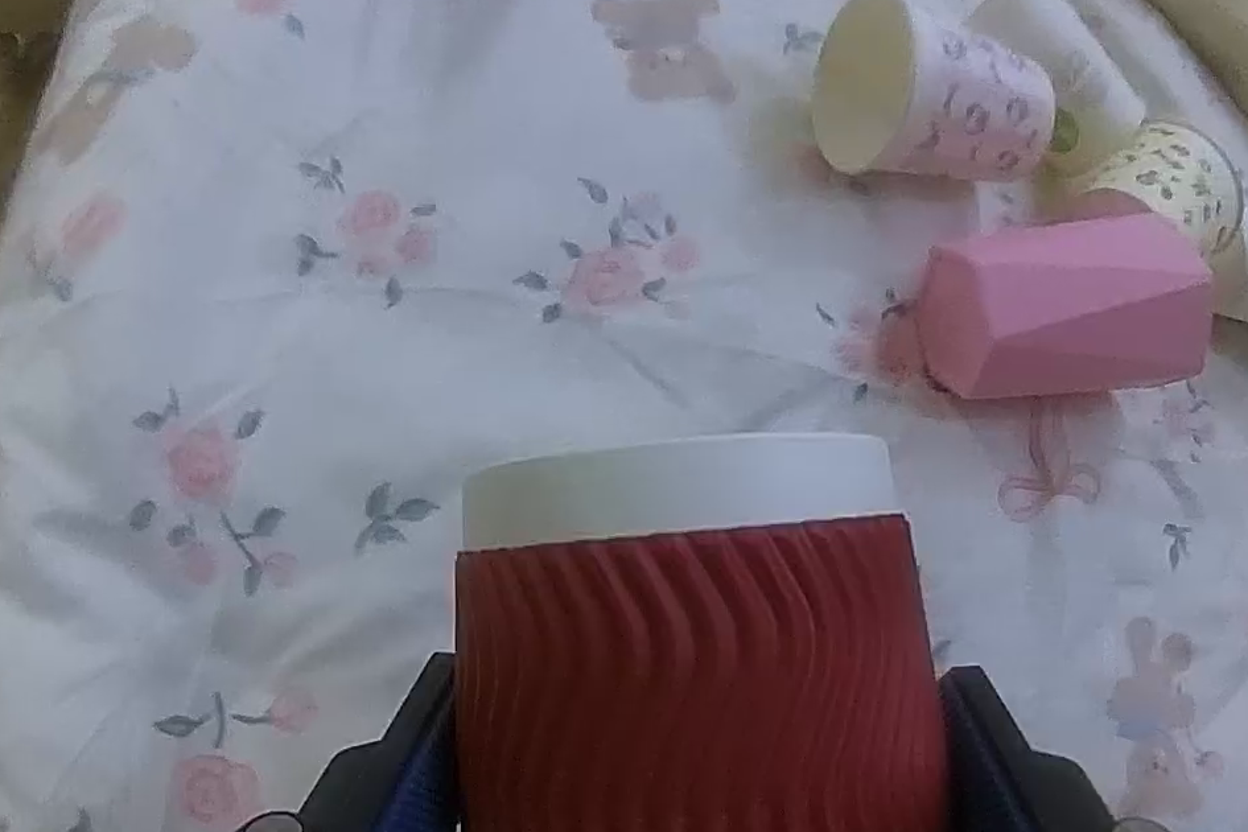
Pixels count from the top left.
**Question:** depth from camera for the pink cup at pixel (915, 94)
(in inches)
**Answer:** Approximately 9.1 inches.

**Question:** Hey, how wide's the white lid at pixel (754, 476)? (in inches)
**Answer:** Approximately 0.4 inches.

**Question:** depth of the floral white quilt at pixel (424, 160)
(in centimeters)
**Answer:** Approximately 22.8 centimeters.

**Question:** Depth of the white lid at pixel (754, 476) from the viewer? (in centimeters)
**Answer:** Approximately 9.2 centimeters.

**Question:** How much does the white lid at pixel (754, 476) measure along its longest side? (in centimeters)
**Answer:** Approximately 5.5 centimeters.

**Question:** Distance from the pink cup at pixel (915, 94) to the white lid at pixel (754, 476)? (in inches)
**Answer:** Approximately 7.6 inches.

